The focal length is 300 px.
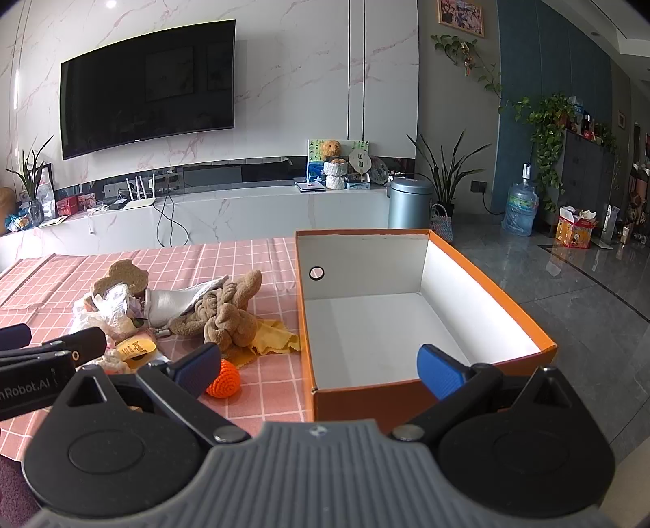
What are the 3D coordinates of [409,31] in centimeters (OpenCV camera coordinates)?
(57.1, -156.7, 144.1)

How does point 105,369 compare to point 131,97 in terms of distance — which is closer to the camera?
point 105,369

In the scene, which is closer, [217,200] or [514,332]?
[514,332]

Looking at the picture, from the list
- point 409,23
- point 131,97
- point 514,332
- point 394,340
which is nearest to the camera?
point 514,332

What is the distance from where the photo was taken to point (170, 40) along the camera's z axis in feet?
3.803

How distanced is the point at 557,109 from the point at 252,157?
236.9 cm

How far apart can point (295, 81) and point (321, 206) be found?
2.552 ft

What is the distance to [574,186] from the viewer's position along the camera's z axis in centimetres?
183.9

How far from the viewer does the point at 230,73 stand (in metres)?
1.339

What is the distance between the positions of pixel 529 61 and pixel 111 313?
9.625 ft

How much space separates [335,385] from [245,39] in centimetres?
184.9

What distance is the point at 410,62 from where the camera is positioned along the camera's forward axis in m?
1.552

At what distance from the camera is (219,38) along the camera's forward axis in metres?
1.225

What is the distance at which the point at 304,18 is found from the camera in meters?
1.327

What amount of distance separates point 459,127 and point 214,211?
1.718 m

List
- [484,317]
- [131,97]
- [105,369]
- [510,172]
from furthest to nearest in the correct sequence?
[510,172] > [131,97] > [484,317] > [105,369]

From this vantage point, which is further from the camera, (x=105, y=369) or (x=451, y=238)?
(x=451, y=238)

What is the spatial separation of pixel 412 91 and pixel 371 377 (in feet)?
6.312

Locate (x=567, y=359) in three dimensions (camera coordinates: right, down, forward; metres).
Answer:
(0.942, 0.327, 0.846)

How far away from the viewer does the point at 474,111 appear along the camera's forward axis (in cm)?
176.9

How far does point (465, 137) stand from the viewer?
1852mm

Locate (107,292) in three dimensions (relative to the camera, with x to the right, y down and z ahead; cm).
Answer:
(-32.3, 2.9, 37.6)

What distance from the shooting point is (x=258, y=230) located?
1.638 m
